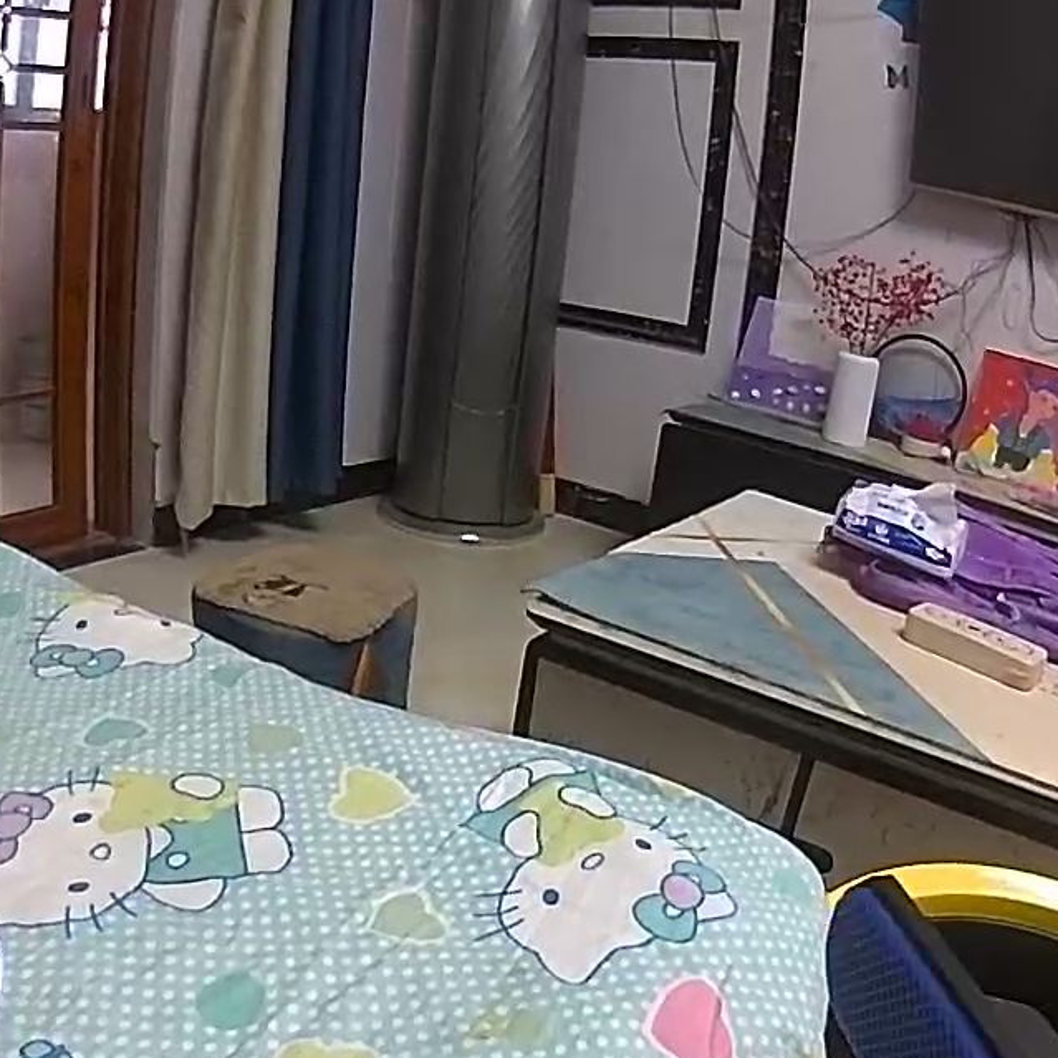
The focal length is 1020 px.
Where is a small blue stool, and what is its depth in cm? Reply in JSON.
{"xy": [322, 615], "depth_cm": 142.4}
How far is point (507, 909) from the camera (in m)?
0.33
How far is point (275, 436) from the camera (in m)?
2.28
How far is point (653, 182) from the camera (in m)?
2.34
